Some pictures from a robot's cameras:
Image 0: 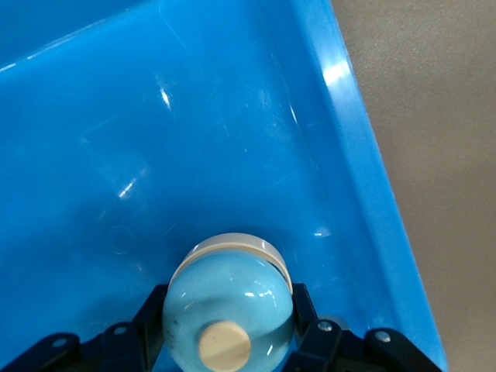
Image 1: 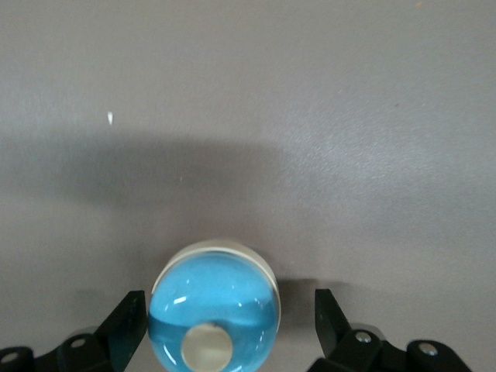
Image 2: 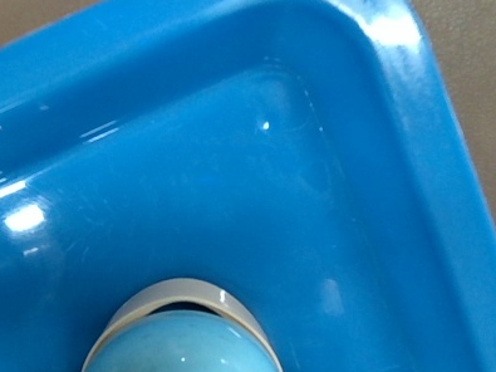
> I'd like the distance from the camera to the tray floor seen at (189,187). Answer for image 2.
15 cm
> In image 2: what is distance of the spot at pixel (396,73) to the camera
12 cm
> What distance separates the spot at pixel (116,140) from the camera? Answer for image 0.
16 cm
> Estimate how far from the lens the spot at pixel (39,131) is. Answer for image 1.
15 cm
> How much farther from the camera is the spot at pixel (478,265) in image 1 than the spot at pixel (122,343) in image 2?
4 cm
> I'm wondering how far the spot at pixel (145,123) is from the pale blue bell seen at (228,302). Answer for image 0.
10 cm
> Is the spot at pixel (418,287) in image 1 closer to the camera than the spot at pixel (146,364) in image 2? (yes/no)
no
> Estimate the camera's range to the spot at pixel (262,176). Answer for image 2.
15 cm
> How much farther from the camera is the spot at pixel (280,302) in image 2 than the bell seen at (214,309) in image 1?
3 cm
